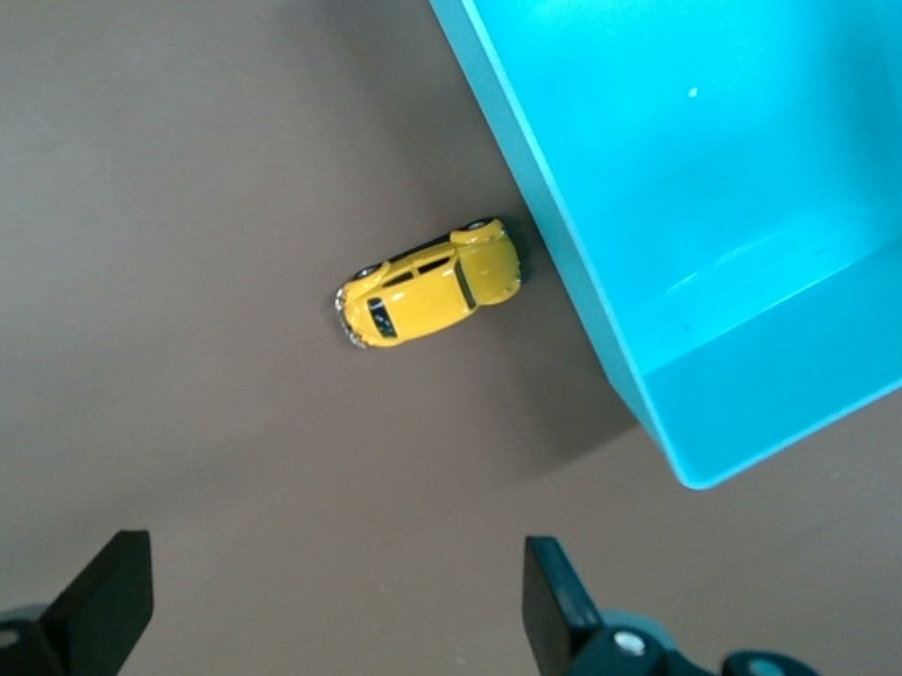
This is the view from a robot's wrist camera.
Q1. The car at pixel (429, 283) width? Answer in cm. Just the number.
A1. 4.8

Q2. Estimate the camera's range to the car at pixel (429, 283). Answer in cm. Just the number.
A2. 35.6

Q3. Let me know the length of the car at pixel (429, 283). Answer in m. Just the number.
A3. 0.109

